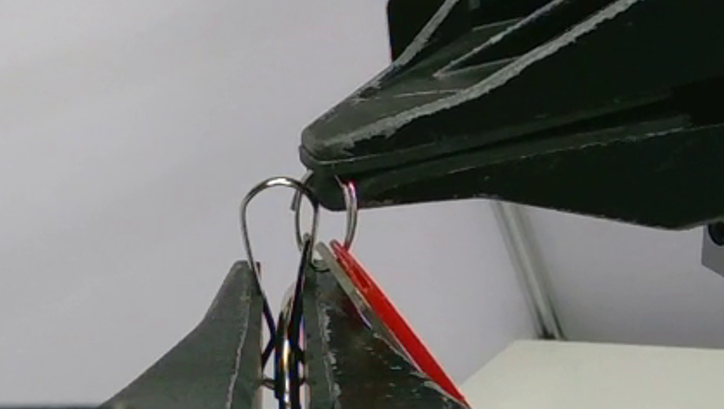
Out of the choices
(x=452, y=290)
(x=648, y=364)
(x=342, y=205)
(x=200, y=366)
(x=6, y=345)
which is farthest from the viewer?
(x=452, y=290)

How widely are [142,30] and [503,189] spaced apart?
670 millimetres

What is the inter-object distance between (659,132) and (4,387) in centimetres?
64.4

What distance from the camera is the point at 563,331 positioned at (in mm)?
1078

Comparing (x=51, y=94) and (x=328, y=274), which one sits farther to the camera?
(x=51, y=94)

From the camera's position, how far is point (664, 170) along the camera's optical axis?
143mm

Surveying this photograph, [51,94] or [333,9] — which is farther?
[333,9]

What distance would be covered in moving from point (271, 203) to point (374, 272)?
169 millimetres

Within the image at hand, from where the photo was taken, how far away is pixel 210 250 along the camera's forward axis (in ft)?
2.541

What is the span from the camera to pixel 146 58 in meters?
0.735

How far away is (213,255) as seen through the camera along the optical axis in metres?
0.777

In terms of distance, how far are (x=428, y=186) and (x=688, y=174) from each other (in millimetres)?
52

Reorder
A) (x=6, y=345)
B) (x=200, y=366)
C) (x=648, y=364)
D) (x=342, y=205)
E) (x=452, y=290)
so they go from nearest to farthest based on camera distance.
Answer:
(x=200, y=366), (x=342, y=205), (x=6, y=345), (x=648, y=364), (x=452, y=290)

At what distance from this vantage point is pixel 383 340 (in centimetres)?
10.2

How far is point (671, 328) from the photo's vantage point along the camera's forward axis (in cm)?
95.4

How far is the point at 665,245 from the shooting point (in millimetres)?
919

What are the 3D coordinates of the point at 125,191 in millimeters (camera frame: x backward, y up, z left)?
(-717, 13, 232)

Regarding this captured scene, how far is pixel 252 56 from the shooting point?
0.814 metres

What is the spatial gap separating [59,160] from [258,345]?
25.18 inches

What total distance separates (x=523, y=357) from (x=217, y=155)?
506 millimetres

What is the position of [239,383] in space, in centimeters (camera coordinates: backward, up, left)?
(-8.5, -2.0, 1.4)

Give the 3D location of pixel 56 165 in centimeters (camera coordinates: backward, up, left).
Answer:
(-67.5, 3.6, 28.4)

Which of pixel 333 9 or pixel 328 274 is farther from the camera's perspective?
pixel 333 9
